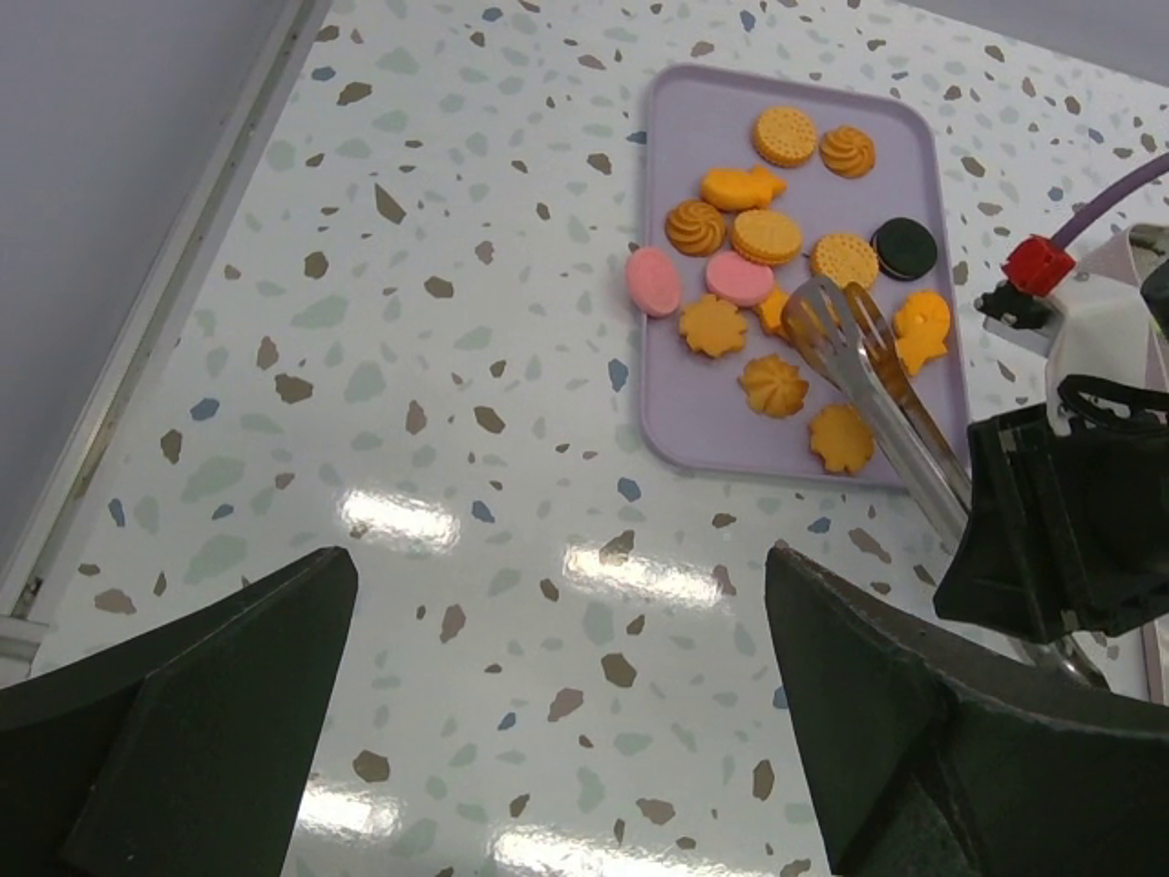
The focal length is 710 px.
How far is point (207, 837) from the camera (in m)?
0.091
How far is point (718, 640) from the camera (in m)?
0.403
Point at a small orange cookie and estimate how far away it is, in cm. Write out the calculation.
Location: (713, 324)
Edges: (680, 326), (746, 326)
Size in the image = 746 - 680 = 66 px
True size ≈ 4.2 cm
Depth = focal length × true size / size in the image = 710 × 4.2 / 66 = 45.2 cm
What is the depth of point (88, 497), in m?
0.382
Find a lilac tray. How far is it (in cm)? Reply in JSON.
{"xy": [700, 424], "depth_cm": 44.0}
